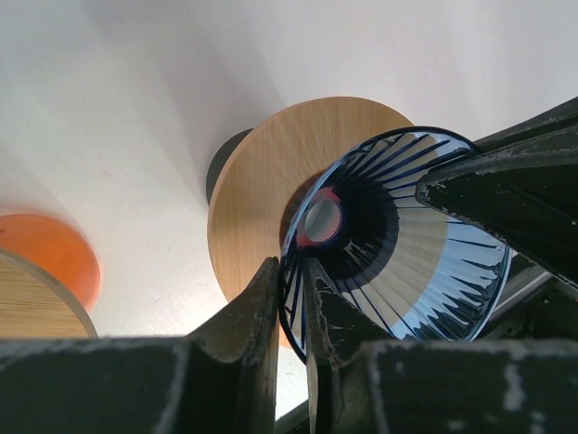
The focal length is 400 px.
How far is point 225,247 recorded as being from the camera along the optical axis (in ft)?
0.557

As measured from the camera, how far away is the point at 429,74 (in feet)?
1.126

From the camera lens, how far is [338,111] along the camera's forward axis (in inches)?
6.75

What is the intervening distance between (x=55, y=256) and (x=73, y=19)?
0.150m

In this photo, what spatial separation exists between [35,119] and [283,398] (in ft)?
0.970

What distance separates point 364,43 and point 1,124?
0.263 metres

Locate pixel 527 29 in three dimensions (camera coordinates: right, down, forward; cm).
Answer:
(22.4, -17.6, 36.7)

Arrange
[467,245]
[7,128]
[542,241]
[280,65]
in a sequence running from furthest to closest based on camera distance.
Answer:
1. [280,65]
2. [7,128]
3. [467,245]
4. [542,241]

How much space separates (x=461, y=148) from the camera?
0.135 meters

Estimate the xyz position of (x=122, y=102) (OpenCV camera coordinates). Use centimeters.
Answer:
(-11.3, -7.7, 27.1)

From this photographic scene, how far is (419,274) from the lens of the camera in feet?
0.582

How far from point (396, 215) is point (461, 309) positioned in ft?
0.159

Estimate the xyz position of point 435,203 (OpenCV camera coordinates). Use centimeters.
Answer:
(5.6, -0.5, 15.0)

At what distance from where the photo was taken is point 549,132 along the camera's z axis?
0.117 metres

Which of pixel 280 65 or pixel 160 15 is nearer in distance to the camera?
pixel 160 15

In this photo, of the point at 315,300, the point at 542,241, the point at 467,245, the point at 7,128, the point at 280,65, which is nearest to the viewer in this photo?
the point at 315,300

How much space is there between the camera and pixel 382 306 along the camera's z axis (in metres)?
0.181

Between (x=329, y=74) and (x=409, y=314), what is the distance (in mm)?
210

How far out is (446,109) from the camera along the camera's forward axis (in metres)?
0.356

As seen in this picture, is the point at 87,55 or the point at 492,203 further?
the point at 87,55

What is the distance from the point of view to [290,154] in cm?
17.0

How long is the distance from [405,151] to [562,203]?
0.169 feet

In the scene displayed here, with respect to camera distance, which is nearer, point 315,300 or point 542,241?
point 315,300
